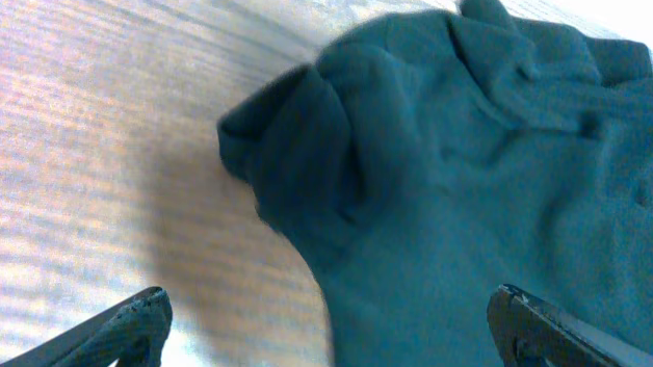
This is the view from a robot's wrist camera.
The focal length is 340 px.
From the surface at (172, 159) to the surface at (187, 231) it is 4 centimeters.
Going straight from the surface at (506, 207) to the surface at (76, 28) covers 29 centimeters.
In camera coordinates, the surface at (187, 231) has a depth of 17 centimeters.
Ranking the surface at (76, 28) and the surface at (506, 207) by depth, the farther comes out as the surface at (506, 207).
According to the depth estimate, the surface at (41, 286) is 15 centimeters from the camera.
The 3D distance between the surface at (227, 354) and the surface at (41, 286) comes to 9 centimeters.
